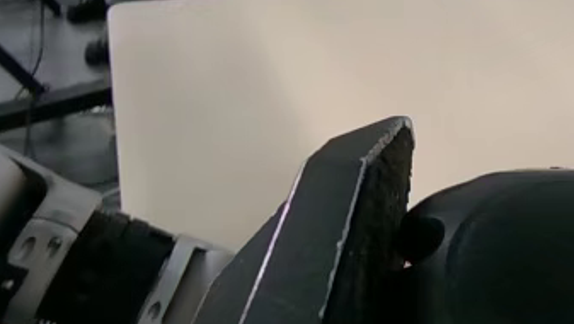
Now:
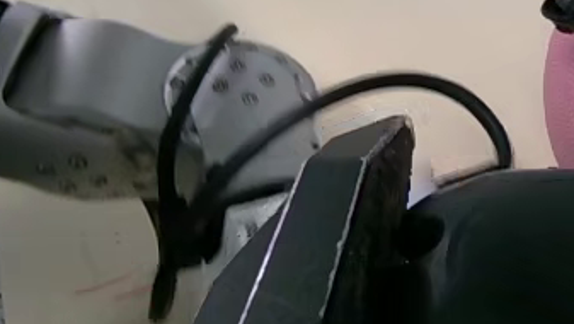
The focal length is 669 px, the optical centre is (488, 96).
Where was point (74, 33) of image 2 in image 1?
[197, 238]
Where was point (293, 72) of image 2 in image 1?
hidden
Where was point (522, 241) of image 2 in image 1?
on the gripper
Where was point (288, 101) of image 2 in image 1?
hidden
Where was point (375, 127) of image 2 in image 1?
on the gripper
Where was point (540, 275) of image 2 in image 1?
on the gripper
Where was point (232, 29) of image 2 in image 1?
hidden
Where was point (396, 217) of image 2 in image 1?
on the gripper
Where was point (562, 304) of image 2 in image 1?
on the gripper
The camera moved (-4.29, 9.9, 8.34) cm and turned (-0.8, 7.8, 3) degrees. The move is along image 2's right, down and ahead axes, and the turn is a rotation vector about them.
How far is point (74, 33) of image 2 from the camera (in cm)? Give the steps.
Match in image 1: (197, 238)
Lens distortion: too large to triangulate
Estimated depth ≈ 23.1 cm
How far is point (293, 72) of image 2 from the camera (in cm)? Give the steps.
Match in image 1: hidden, so can't triangulate
Estimated depth ≈ 24.9 cm
